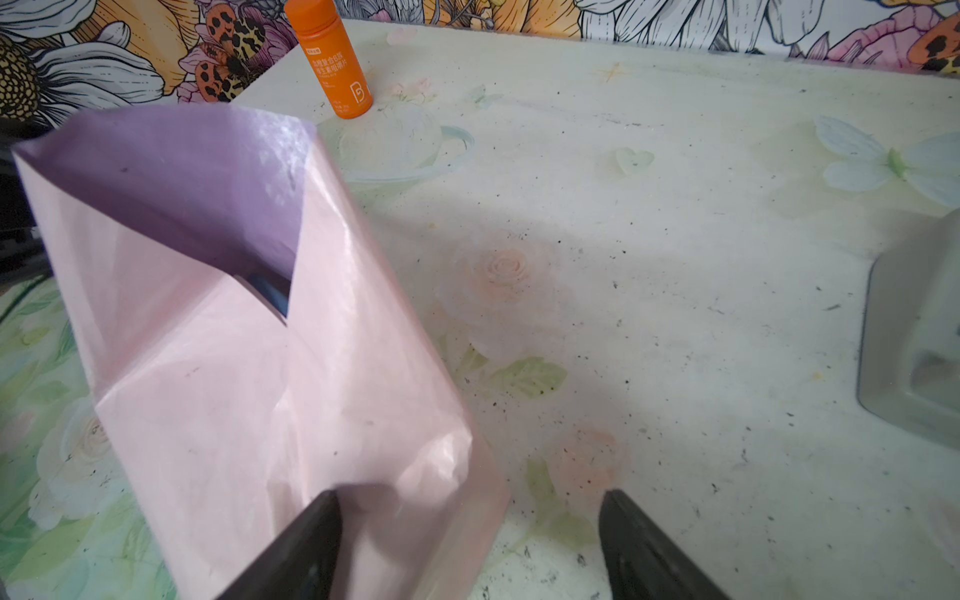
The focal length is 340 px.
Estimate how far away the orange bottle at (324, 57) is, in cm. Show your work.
Actual size ≈ 5.0 cm
Opposite edges: (310, 64), (351, 45)
Apparent size = √((351 − 310)² + (64 − 45)²) = 45 px
Distance from the camera = focal length × actual size / apparent size = 340 × 5.0 / 45 = 37.8 cm
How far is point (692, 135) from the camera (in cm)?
31.4
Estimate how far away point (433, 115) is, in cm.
40.5
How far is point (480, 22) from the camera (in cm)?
50.9
